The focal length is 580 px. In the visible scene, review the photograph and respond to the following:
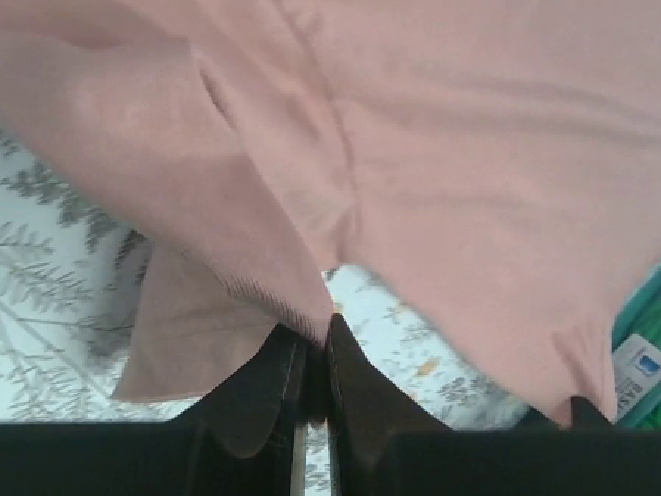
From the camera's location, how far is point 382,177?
0.258 meters

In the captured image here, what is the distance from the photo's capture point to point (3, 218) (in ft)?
0.564

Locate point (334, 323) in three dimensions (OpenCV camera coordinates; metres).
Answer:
(0.001, 0.017, 0.130)

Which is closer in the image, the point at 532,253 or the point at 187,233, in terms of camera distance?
the point at 187,233

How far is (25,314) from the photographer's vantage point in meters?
0.195

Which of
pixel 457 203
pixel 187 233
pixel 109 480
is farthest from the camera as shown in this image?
pixel 457 203

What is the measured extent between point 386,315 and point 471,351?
0.396ft

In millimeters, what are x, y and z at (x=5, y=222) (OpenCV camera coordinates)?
(-99, -8, 173)

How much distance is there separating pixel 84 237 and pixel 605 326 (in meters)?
0.508

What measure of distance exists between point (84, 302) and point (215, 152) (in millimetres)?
86

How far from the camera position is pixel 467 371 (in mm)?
458

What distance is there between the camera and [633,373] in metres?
0.563

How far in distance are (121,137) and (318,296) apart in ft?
0.213

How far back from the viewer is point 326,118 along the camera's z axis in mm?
218

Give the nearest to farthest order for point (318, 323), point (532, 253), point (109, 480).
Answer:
1. point (109, 480)
2. point (318, 323)
3. point (532, 253)

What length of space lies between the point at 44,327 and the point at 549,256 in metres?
0.340

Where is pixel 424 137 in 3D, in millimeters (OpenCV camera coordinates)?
(42, -50, 262)

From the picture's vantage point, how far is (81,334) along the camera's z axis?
0.704 ft

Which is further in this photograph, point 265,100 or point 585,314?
point 585,314

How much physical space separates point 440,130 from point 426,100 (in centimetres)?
2.2

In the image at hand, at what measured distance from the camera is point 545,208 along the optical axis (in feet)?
1.218

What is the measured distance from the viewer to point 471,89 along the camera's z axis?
0.262 meters

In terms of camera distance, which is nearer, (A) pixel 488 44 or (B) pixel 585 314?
(A) pixel 488 44
